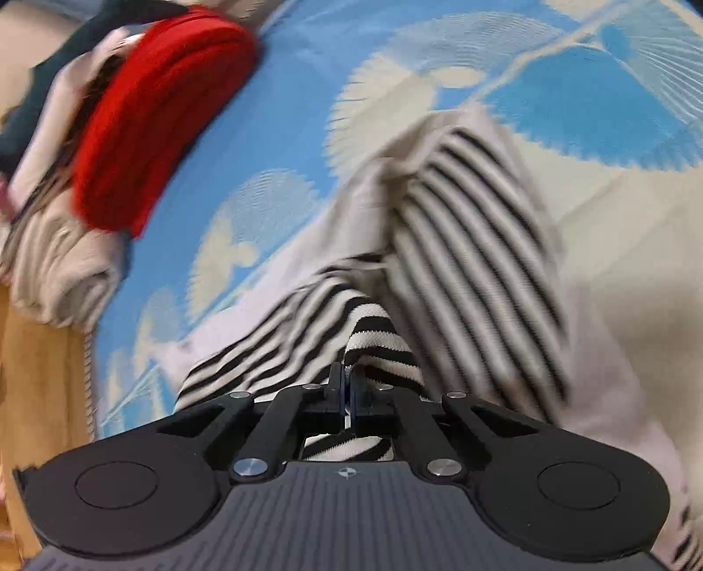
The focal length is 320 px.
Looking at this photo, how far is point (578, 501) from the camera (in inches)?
1.54

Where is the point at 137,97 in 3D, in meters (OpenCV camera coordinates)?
(-0.408, -0.381, 0.453)

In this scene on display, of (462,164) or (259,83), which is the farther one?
(259,83)

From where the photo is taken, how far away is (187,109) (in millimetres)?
546

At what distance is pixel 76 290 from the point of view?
0.78 meters

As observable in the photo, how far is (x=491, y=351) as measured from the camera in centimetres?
19.4

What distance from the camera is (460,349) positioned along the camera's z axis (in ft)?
0.68

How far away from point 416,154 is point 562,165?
0.397 feet

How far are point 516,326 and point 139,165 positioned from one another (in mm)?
772

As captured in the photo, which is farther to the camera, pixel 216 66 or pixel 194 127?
pixel 194 127

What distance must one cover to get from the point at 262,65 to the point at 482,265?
59.0cm

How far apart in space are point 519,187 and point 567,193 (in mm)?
36

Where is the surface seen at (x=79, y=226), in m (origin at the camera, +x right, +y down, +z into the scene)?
(-0.741, -0.188, 0.670)

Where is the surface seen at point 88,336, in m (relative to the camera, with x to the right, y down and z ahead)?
(-1.013, 0.164, 0.980)

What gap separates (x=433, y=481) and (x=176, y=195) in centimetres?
73.2

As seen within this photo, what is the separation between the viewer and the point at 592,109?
163mm

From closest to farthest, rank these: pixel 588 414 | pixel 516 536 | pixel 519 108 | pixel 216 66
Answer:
1. pixel 516 536
2. pixel 588 414
3. pixel 519 108
4. pixel 216 66

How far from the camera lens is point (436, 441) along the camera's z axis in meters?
0.07

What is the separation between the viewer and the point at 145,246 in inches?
27.40

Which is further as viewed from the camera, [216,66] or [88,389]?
[88,389]

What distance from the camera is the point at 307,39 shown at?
436 millimetres

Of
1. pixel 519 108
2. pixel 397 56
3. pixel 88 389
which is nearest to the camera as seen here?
pixel 519 108

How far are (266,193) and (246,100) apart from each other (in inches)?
11.05
